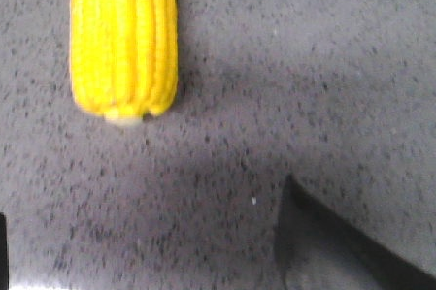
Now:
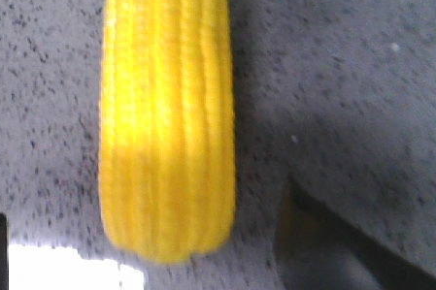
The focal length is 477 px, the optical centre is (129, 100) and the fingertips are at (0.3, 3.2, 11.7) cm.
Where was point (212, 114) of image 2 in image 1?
out of view
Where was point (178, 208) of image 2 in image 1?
[132, 61]
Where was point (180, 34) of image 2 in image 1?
out of view
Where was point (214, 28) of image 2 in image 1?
out of view
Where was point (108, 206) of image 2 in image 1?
[78, 71]
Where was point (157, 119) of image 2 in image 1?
out of view
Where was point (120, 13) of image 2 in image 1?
out of view
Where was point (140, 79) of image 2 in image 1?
out of view
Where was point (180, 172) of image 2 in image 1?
[133, 35]
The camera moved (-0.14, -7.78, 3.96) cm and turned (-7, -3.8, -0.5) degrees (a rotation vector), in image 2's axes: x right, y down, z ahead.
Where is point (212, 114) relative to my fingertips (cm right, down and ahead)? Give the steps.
In image 1: out of view, so can't triangulate
Depth by eye ≈ 16.9 cm
Right of the camera = (x - centre x) * depth / focal length = (212 - 129) * 16.9 / 477 = 2.9 cm
Down from the camera = (y - centre y) * depth / focal length = (114 - 100) * 16.9 / 477 = 0.5 cm
From the fingertips = (right, down, depth) - fingertips = (2.9, 0.5, 16.9) - (0.3, 3.2, 11.7) = (2.6, -2.7, 5.2) cm
Between the fingers? no
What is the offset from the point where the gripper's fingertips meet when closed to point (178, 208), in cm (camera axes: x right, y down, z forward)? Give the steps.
In image 1: (132, 61)
Lens distortion: small
Without the rotation = (132, 61) rotated by (7, 3.8, 0.5) degrees = (165, 1)
Shift in y = 1 - 208 = -207 px
Pixels from centre = 1 - 100 = -99 px
Depth = (focal length * move down - pixels from centre * move ahead) / shift = (477 * (-7.78) - (-99) * 3.96) / (-207) = (-3711.06 - (-392.04)) / (-207) = -3319.02 / (-207) = 16.0 cm
Right of the camera = (x - centre x) * depth / focal length = (178 - 129) * 16.0 / 477 = 1.6 cm
Down from the camera = (y - centre y) * depth / focal length = (208 - 100) * 16.0 / 477 = 3.6 cm
From the fingertips = (right, down, depth) - fingertips = (1.6, 3.6, 16.0) - (0.3, 3.2, 11.7) = (1.3, 0.4, 4.3) cm
Between the fingers? no
